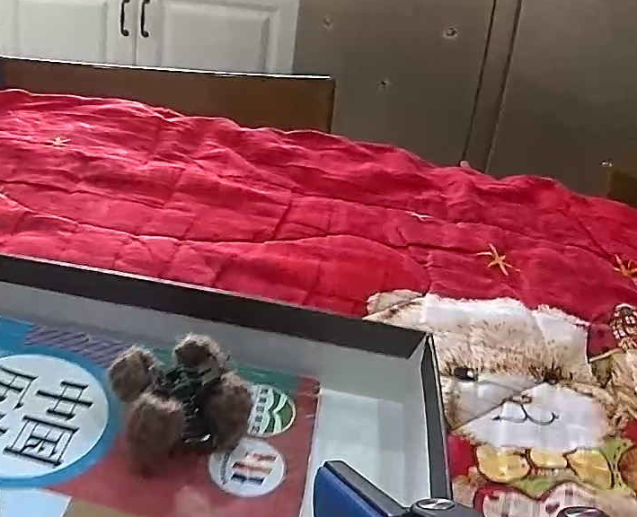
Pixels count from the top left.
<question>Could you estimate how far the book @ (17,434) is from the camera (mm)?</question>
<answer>241 millimeters</answer>
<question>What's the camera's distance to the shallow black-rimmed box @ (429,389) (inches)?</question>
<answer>10.8 inches</answer>
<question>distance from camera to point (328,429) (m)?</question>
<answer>0.278 meters</answer>
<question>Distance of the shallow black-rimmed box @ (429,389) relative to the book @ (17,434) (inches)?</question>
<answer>6.7 inches</answer>
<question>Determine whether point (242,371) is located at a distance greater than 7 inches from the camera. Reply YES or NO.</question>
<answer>YES</answer>
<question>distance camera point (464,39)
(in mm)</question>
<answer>1308 millimeters</answer>
